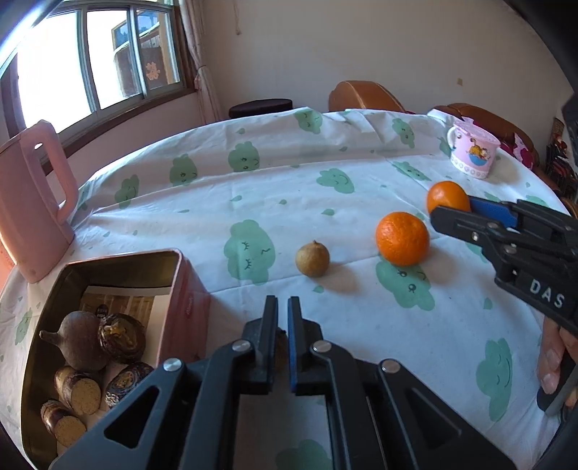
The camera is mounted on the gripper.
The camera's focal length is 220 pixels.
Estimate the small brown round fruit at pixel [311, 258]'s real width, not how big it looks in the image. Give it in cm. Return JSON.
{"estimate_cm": 2.5}
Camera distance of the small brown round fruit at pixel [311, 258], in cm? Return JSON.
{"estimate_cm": 15.1}
